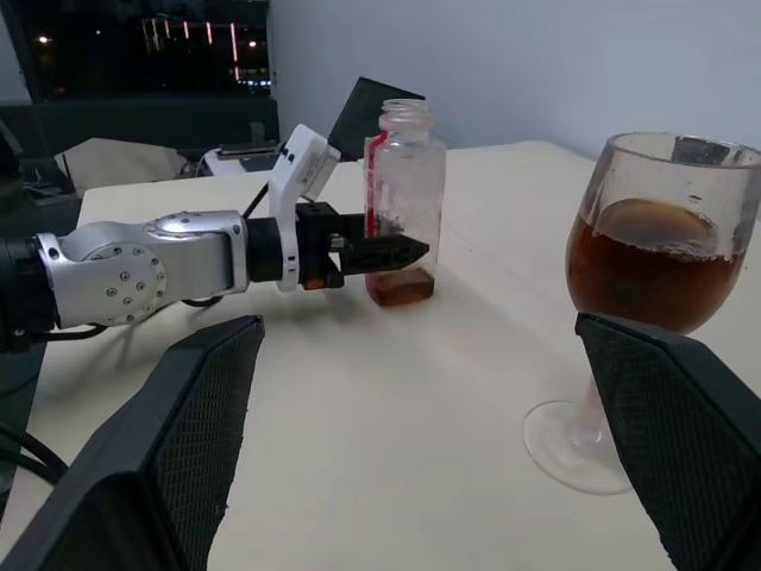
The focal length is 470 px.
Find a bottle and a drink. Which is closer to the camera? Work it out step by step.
Bottle: at (406, 161), depth: about 32.3 cm
Drink: at (648, 267), depth: about 17.3 cm
Comparison: 17.3 < 32.3
Closer to the camera: drink
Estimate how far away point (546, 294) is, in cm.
39.7
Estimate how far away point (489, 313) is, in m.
0.37
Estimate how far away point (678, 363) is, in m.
0.07
